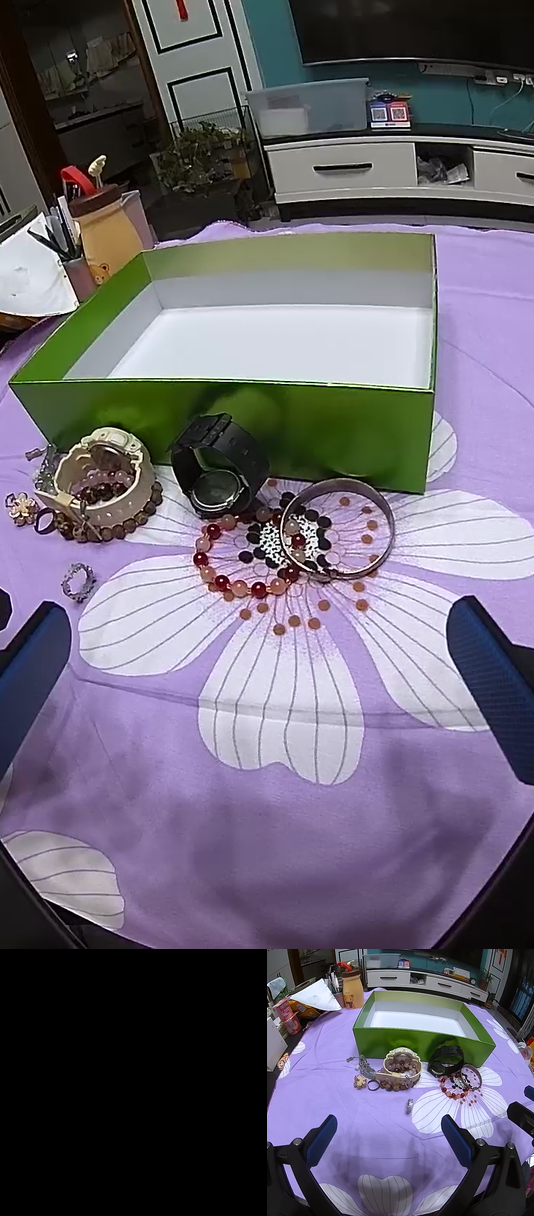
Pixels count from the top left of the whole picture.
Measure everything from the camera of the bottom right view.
the depth at the cream watch at x=402, y=1066?
22.4 cm

How far away does pixel x=358, y=1159 sit from the point where this was shot?
14.9 cm

how far away is the black watch at x=446, y=1062 from the cream watch at x=402, y=1066
9.6 cm

Which has more distance from the camera: the gold flower brooch at x=360, y=1081 or the black watch at x=446, y=1062?
the black watch

How much greater is the camera distance to pixel x=320, y=985 than to pixel x=456, y=1134?
20.2 cm

Is pixel x=409, y=1174 located more distant from the camera compared to pixel x=397, y=1079?
nope

Could you estimate how far the open green box at x=421, y=1041 is from the camera?
20.4 cm

For this image, determine the depth of pixel x=409, y=1034.
19.2 cm

